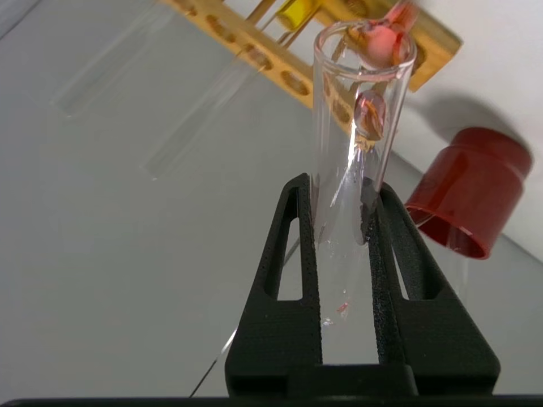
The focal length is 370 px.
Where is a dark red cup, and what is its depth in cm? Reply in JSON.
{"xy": [470, 192], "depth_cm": 28.5}
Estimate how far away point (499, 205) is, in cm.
28.7
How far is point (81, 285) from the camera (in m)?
0.410
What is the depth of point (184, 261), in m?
0.427
